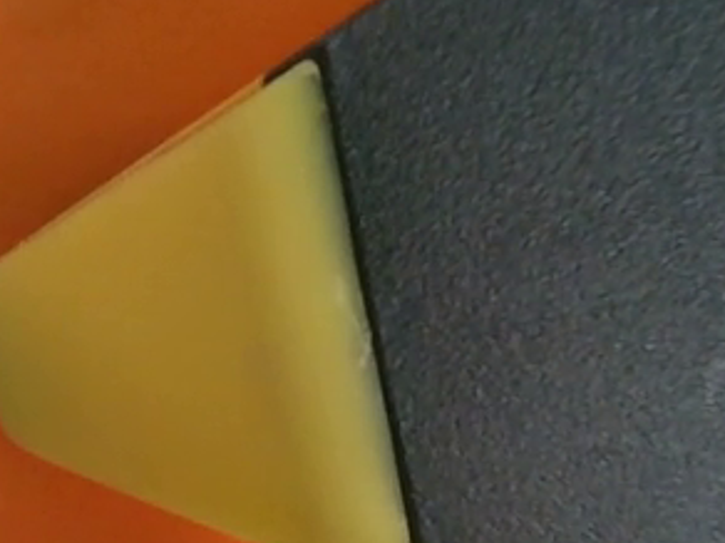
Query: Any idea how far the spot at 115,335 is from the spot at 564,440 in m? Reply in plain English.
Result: That's roughly 0.033 m.
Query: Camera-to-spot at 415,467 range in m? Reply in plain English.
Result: About 0.064 m from the camera.
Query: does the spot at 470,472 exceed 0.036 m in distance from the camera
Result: yep
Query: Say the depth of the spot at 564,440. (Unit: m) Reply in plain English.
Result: About 0.061 m from the camera.
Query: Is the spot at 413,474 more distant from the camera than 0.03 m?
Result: yep
